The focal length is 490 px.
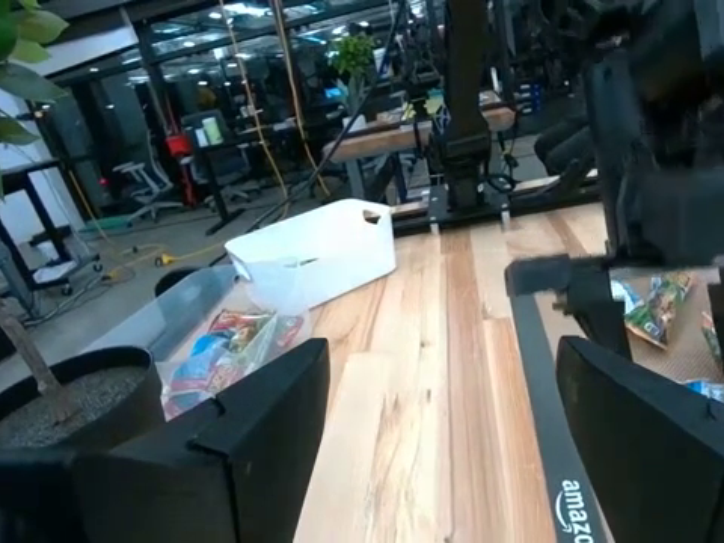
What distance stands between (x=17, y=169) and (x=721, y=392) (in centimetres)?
463.1

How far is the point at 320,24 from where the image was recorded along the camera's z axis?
4059mm

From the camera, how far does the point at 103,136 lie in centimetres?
466.1

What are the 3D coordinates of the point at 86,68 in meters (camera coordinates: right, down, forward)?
(-2.406, -1.780, 4.485)

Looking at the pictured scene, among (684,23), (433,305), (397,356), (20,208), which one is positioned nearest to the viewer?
(684,23)

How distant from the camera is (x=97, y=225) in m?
4.800

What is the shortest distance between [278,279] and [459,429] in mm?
302

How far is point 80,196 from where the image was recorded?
4685 millimetres

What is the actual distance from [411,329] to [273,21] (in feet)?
14.137

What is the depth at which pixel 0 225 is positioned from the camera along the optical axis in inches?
147.89

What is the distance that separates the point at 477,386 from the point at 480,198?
40.7 cm

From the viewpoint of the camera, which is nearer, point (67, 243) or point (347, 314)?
point (347, 314)

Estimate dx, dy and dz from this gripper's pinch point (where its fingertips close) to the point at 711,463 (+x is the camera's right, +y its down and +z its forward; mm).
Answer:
(25, 4, -51)

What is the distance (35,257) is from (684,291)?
4.700m

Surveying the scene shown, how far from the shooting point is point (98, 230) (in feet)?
15.761

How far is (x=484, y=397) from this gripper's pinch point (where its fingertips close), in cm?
27.5

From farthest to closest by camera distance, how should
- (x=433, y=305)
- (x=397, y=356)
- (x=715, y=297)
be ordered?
(x=433, y=305)
(x=397, y=356)
(x=715, y=297)

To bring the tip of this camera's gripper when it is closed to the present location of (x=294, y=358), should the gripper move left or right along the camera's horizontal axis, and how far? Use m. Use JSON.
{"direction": "left", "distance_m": 0.032}

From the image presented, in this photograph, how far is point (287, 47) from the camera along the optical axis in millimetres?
4090

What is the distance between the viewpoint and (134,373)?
0.363 meters

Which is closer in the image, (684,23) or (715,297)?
(684,23)

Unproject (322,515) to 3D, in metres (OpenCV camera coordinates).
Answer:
(-0.024, 0.152, 0.304)

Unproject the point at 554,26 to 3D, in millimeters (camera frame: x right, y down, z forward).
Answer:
(116, -148, 286)

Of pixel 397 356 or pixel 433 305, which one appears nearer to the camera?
pixel 397 356

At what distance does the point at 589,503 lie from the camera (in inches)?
10.16

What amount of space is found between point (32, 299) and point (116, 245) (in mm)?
1093

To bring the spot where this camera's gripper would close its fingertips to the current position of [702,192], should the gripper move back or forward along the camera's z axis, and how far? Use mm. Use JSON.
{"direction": "forward", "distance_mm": 93}
